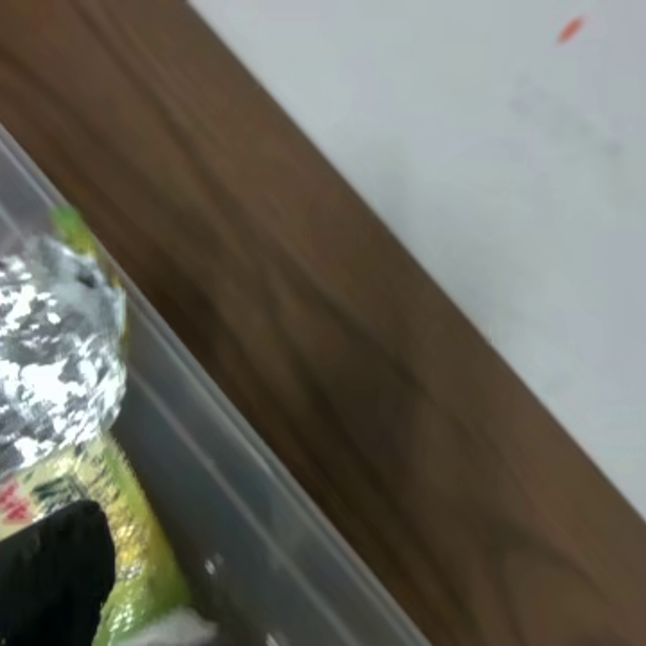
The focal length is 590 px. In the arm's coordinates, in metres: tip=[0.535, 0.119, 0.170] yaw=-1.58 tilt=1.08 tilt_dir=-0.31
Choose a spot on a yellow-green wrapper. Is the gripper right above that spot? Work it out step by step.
Yellow-green wrapper: at (83, 474)
Where the gripper would land: (178, 605)
Gap right in the picture ~ -0.040 m
Gap up in the picture ~ 0.035 m
Picture right, in the arm's axes = (cos(yaw), sin(yaw)) = (cos(-1.58), sin(-1.58)) = (-0.009, -1.000)
Picture up, in the arm's axes = (-sin(yaw), cos(yaw)) = (1.000, -0.009)
Move = gap right * picture right + gap up * picture up = -0.040 * (-0.009, -1.000) + 0.035 * (1.000, -0.009) = (0.035, 0.040) m
Target = tip + move = (0.535, 0.119) + (0.035, 0.040) = (0.570, 0.159) m
Length of the move = sqrt(0.035**2 + 0.040**2) = 0.053 m
Lined up (within 0.02 m)? 0.053 >= 0.02, so no
